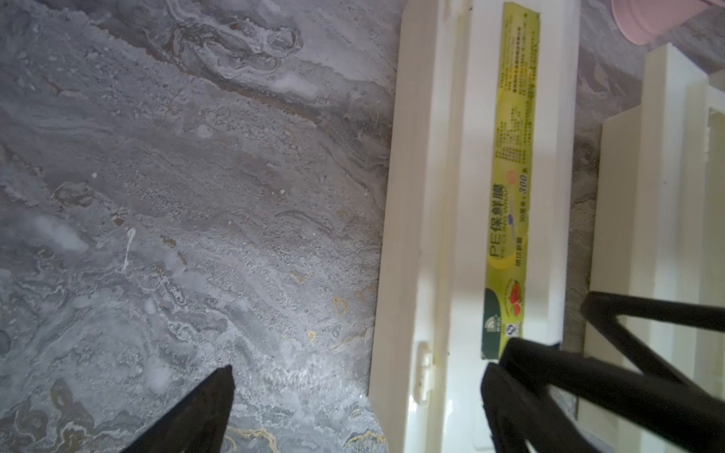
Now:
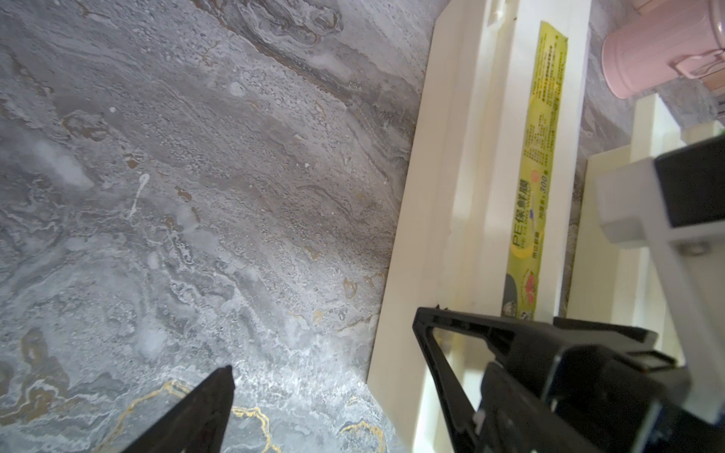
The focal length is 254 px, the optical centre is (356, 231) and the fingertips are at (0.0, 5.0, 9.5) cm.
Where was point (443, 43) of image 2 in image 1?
[410, 38]
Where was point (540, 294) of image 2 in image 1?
[529, 302]
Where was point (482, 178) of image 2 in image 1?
[448, 196]
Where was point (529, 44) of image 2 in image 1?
[490, 35]
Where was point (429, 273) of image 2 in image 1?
[407, 294]
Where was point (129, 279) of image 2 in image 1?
[131, 326]
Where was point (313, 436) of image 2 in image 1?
[320, 449]
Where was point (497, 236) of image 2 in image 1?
[469, 254]
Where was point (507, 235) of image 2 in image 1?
[482, 248]
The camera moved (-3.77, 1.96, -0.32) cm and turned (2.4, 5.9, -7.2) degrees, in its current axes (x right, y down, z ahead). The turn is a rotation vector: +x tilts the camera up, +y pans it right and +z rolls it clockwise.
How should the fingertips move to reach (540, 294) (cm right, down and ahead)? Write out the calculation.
In image 1: (529, 302)
Lens distortion: small
Without the rotation = (529, 302) rotated by (-2.4, -5.9, 7.2) degrees = (485, 328)
Disparity in x = 485 − 540 = -55 px
Pixels from centre = 485 − 356 = 129 px
Depth = (focal length × move right − pixels from centre × move ahead) / disparity = (254 × (-3.77) − 129 × (-0.32)) / (-55) = (-957.58 − (-41.28)) / (-55) = -916.3 / (-55) = 16.7 cm
Right of the camera ≈ 12.2 cm
Down from the camera ≈ 3.9 cm
Offset = (right, down, depth) − fingertips = (12.2, 3.9, 16.7) − (0.0, 5.0, 9.5) = (12.2, -1.1, 7.2) cm
If I closed now, would that point be between the fingertips? no
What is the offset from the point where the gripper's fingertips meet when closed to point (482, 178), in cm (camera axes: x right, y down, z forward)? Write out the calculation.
In image 1: (448, 196)
Lens distortion: small
Without the rotation = (448, 196) rotated by (-2.4, -5.9, 7.2) degrees = (422, 217)
Disparity in x = 422 − 482 = -60 px
Pixels from centre = 422 − 356 = 66 px
Depth = (focal length × move right − pixels from centre × move ahead) / disparity = (254 × (-3.77) − 66 × (-0.32)) / (-60) = (-957.58 − (-21.12)) / (-60) = -936.46 / (-60) = 15.6 cm
Right of the camera ≈ 7.8 cm
Down from the camera ≈ -3.0 cm
Offset = (right, down, depth) − fingertips = (7.8, -3.0, 15.6) − (0.0, 5.0, 9.5) = (7.8, -8.0, 6.1) cm
If I closed now, would that point be between the fingertips? no
